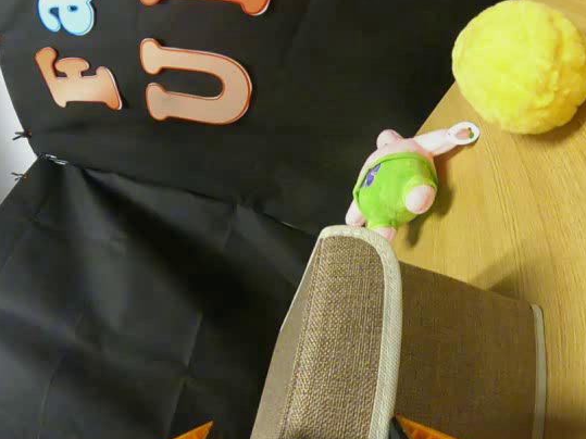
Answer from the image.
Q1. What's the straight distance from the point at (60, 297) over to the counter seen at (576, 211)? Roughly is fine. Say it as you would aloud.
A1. One thousand two hundred twenty-four millimetres

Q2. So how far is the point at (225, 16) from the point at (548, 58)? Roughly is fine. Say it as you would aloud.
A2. Six hundred seventy-eight millimetres

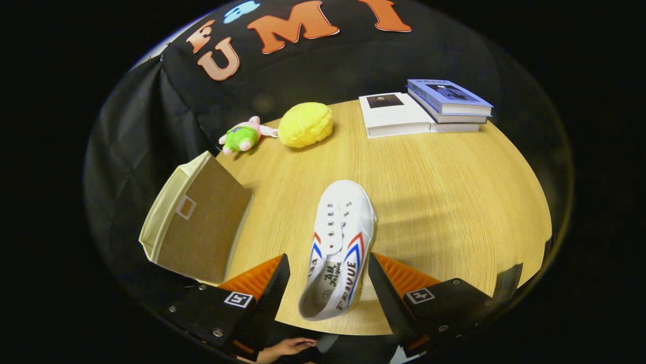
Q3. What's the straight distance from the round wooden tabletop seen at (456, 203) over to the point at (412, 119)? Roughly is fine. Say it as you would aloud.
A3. Two hundred fifty-three millimetres

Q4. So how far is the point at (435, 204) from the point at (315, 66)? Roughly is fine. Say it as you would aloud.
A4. Seven hundred forty-seven millimetres

